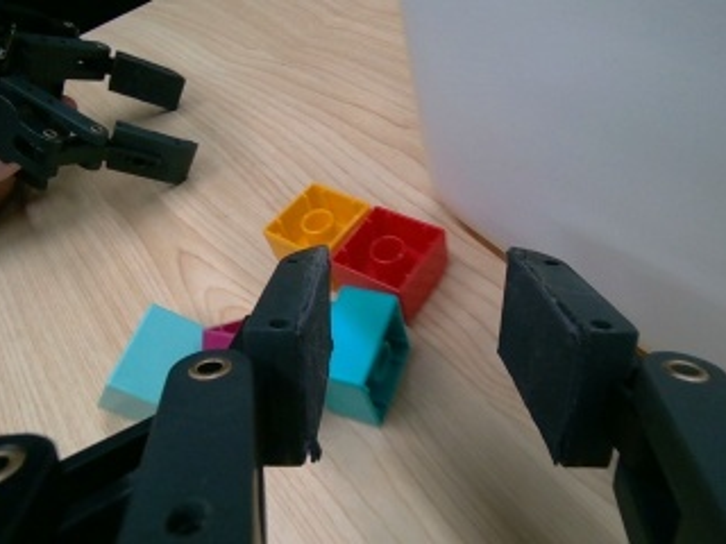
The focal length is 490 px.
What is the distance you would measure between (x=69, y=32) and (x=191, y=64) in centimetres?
8.7

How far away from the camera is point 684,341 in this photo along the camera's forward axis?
127mm

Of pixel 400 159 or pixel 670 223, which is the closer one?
pixel 670 223

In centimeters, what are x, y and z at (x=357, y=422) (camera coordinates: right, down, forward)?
(-0.2, 5.0, 16.2)

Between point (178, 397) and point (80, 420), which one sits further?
point (80, 420)

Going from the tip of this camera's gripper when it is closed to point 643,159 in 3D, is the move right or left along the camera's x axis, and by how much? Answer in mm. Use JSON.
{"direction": "right", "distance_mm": 48}

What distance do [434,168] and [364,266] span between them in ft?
0.15

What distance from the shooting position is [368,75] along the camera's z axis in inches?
11.68

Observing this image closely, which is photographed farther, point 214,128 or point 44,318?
point 214,128

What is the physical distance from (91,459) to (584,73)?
11.2 cm

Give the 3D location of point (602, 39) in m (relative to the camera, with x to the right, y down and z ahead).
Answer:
(0.046, -0.045, 0.093)

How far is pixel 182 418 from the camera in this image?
0.201ft

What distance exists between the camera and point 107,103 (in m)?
0.34

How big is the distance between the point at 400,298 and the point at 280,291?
8.5cm

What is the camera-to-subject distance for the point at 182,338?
171 millimetres

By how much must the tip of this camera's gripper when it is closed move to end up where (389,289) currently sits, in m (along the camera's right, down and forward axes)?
(-0.003, -0.001, 0.054)

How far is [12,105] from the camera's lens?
209mm

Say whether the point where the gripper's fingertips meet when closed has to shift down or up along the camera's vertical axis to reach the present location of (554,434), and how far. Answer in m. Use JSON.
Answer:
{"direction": "down", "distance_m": 0.021}

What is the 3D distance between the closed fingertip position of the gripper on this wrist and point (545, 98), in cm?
5.8

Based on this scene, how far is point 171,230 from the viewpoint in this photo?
0.24m

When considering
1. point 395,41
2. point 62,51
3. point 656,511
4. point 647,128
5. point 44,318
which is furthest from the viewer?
point 395,41

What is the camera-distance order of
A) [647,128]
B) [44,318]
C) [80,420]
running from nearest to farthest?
[647,128], [80,420], [44,318]

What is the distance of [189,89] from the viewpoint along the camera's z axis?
333 mm

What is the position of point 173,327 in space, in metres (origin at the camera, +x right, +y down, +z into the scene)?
(-0.065, 0.019, 0.171)

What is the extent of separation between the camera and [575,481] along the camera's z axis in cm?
13.7

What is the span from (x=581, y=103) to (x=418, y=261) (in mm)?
76

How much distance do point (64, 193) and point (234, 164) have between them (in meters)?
0.10
